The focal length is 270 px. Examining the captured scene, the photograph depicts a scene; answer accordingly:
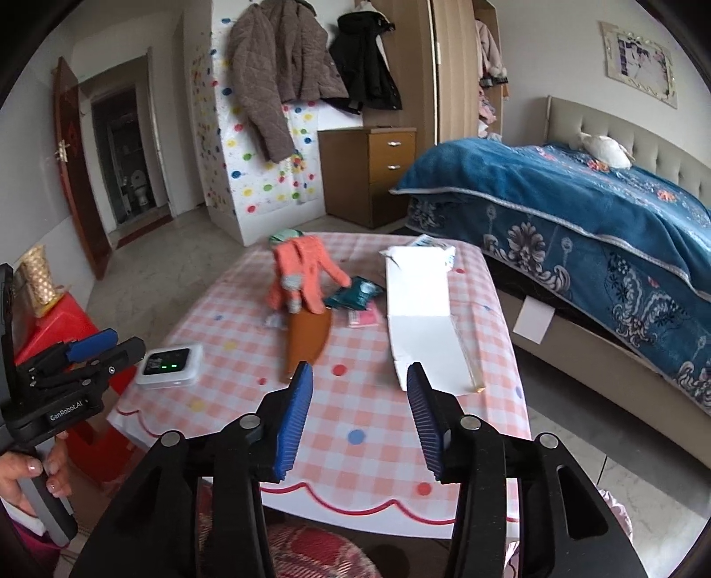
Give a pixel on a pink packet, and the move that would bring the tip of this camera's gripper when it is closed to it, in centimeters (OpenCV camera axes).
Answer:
(365, 318), offset (0.6, -1.7, 20.5)

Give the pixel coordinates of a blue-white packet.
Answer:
(450, 256)

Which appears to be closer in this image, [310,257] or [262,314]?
[310,257]

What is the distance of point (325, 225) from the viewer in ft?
5.480

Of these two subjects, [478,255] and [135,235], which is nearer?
[478,255]

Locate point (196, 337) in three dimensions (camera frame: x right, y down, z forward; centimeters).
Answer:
(-21.7, 4.7, 31.8)

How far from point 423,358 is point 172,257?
6.246 feet

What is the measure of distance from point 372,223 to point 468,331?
4.395 ft

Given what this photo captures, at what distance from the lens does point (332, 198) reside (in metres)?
1.688

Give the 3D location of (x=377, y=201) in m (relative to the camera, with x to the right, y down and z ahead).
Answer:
(0.107, -0.579, 1.489)

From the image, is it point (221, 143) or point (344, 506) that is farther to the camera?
point (221, 143)

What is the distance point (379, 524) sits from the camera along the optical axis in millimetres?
154

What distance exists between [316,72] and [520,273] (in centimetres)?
143.6

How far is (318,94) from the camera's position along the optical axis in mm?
1188

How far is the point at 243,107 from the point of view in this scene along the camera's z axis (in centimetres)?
99.7

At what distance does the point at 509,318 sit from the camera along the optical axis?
614 mm

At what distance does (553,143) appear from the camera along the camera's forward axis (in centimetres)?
148.5

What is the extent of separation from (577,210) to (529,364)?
0.549m

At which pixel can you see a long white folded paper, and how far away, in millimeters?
(422, 320), 328 millimeters

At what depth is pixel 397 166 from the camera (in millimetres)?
1442

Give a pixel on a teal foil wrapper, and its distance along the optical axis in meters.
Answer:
[356,296], 0.337 meters
